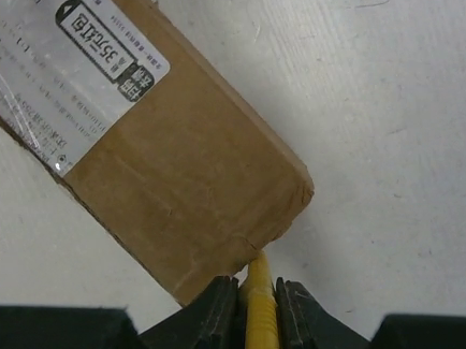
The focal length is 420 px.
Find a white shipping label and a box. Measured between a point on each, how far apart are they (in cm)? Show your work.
White shipping label: pixel (33, 34), depth ≈ 15.2 cm
Box: pixel (76, 62), depth ≈ 15.3 cm
Difference across the image ≈ 1.9 cm
Depth difference = 15.3 − 15.2 = 0.1 cm
Straight-line distance = √(difference across the image² + depth difference²) = √(1.9² + 0.1²) = 1.9 cm
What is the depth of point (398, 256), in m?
0.23
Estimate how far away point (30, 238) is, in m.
0.24
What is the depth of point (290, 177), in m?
0.15
